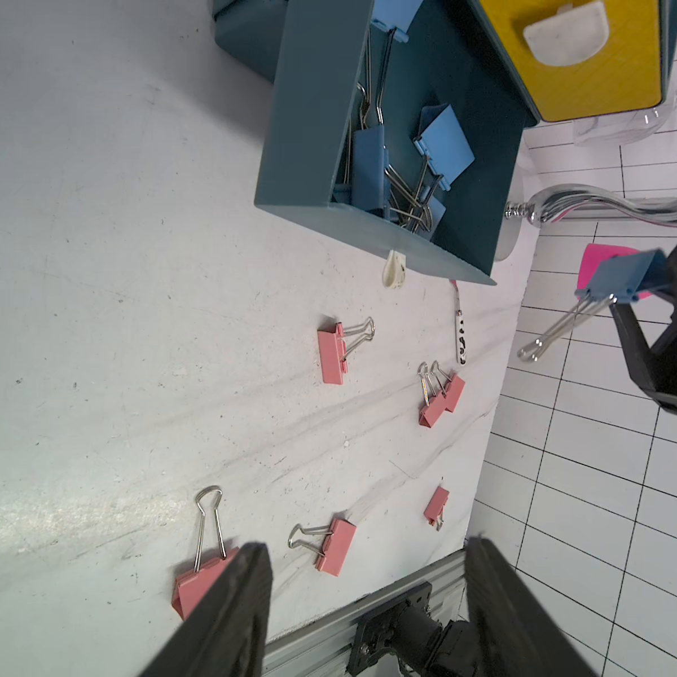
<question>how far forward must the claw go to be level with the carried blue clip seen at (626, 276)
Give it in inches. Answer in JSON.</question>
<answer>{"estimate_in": 4.6}</answer>
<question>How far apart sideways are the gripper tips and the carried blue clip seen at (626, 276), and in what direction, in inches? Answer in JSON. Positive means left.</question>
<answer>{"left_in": -5.2}</answer>
